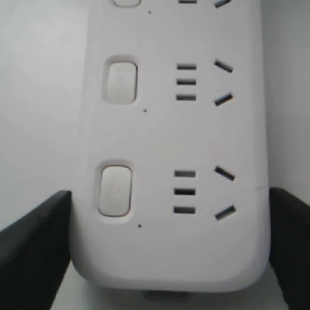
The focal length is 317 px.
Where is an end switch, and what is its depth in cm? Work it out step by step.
Location: (115, 190)
Opposite edges: (113, 216), (117, 165)
Size in pixels = √((117 - 113)² + (216 - 165)²) = 51 px
True size ≈ 1.6 cm
Depth = focal length · true size / size in pixels = 317 · 1.6 / 51 = 9.9 cm
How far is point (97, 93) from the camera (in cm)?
11.0
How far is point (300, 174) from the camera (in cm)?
14.0
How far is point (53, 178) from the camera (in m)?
0.142
